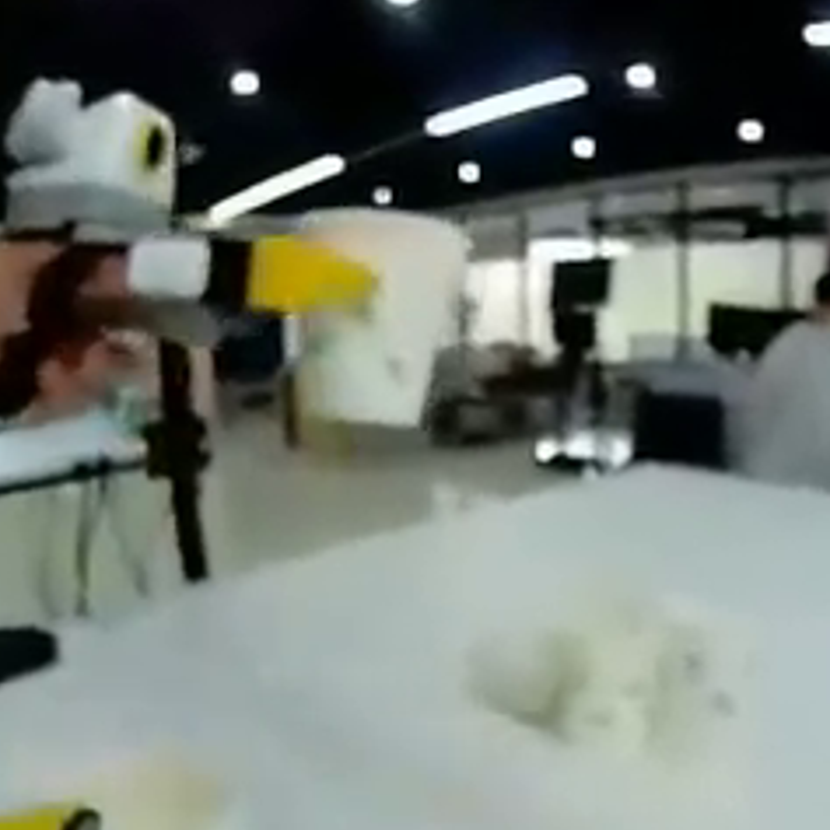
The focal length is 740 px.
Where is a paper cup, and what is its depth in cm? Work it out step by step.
Location: (369, 355)
Endpoints: (379, 425), (386, 212)
Size in pixels = sqrt((386 - 379)^2 + (425 - 212)^2) = 213 px
Real size ≈ 8.5 cm
Depth = focal length * real size / size in pixels = 740 * 8.5 / 213 = 29.5 cm
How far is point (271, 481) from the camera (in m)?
5.071
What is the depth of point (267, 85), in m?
4.101
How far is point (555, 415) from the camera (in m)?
5.978
